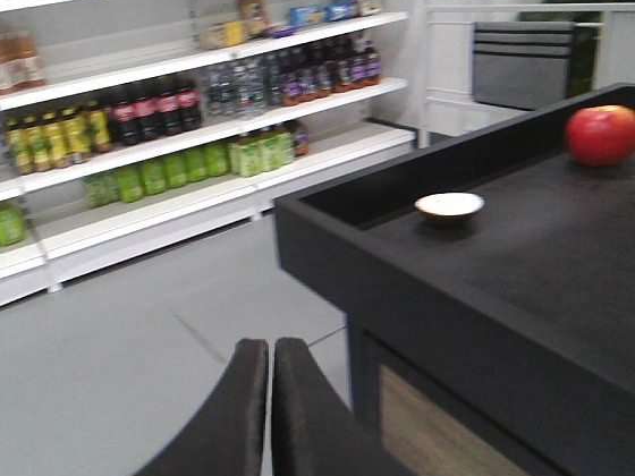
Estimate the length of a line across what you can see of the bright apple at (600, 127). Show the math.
Actual span ≈ 8.5 cm
Opposite edges: (600, 107), (600, 164)
Apparent span = 164 - 107 = 57 px
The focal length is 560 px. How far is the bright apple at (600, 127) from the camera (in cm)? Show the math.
Distance from the camera = focal length × actual span / apparent span = 560 × 8.5 / 57 = 83.5 cm
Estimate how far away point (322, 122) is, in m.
3.105
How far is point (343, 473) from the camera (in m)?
0.070
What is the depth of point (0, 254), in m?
2.245
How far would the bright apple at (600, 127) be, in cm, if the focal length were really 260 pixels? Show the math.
Distance from the camera = focal length × actual span / apparent span = 260 × 8.5 / 57 = 38.8 cm
